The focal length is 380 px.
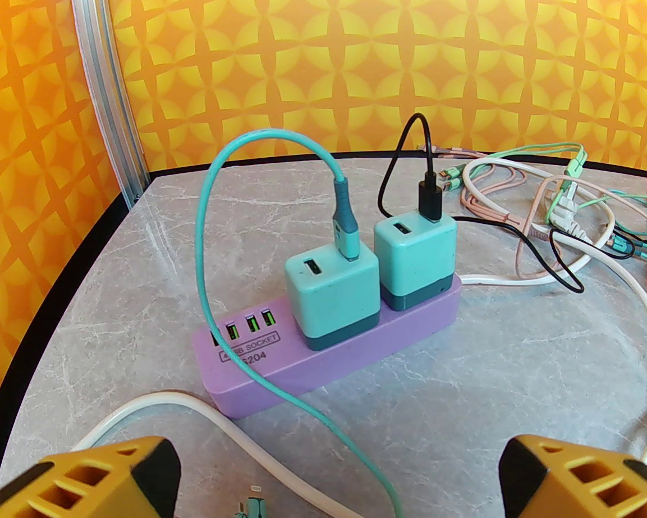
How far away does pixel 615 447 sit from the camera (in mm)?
141

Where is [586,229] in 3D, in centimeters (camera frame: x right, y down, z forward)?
(25.1, -3.0, 29.1)

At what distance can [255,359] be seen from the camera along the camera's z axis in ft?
0.610

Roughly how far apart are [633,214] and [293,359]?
1.300 ft

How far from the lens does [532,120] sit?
39.2 centimetres

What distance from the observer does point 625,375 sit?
175 millimetres

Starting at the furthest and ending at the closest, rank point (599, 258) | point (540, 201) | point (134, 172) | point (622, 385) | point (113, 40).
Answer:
point (134, 172) > point (113, 40) > point (540, 201) > point (599, 258) > point (622, 385)

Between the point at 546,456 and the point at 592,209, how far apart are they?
1.152ft

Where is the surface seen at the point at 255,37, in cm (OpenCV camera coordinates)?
(-7.5, -24.4, 35.5)

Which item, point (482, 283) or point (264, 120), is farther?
point (264, 120)

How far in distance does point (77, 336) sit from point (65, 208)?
170 millimetres

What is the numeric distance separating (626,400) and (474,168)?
28.3 centimetres

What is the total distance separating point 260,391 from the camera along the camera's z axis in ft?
0.601

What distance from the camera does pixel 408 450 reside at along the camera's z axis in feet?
0.558

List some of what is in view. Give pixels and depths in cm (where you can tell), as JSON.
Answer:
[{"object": "purple strip", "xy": [362, 357], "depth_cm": 20.5}, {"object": "looped cable", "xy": [201, 250]}]

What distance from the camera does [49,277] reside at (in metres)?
0.306

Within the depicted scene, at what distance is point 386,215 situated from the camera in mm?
320

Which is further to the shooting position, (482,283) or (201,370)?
(482,283)
